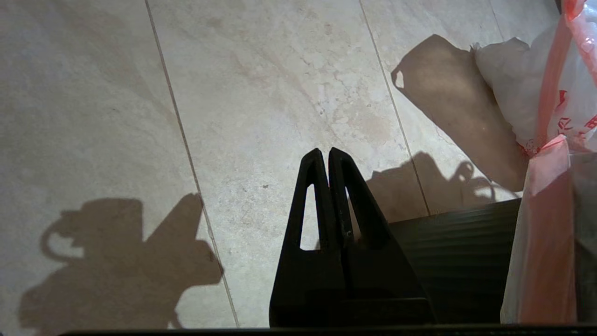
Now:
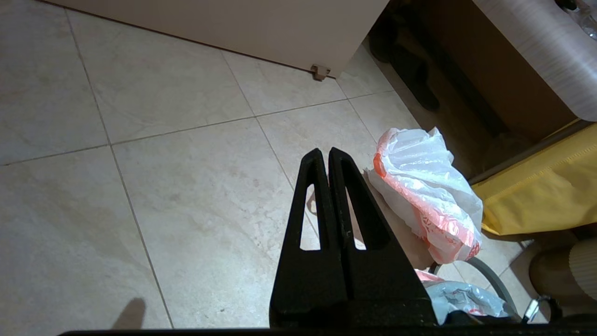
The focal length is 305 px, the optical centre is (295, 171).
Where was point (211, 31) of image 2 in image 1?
out of view
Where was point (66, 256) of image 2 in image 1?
[58, 71]
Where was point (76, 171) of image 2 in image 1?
out of view
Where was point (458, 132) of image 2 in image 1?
out of view
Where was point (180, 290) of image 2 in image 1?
[213, 149]
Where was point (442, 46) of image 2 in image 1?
out of view
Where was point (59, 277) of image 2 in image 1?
[50, 97]
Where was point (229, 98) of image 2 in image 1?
out of view
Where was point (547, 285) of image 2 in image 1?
out of view
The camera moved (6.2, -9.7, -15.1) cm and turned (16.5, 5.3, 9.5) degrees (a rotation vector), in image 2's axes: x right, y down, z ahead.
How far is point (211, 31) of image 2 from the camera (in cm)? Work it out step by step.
Match in image 1: out of view, so can't triangulate
Estimated depth ≈ 70.6 cm
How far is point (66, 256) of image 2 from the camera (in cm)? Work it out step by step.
Match in image 1: (58, 71)
Lens distortion: small
With the camera's turn undone = (58, 71) rotated by (-16.5, -5.3, -9.5) degrees = (12, 202)
Parallax in x = 12 - 66 = -54 px
Pixels from centre = 12 - 295 = -283 px
Depth = (focal length · move right - pixels from centre · move ahead) / parallax = (305 · 6.2 - (-283) · (-15.1)) / (-54) = (1891 - 4273.3) / (-54) = -2382.3 / (-54) = 44.1 cm
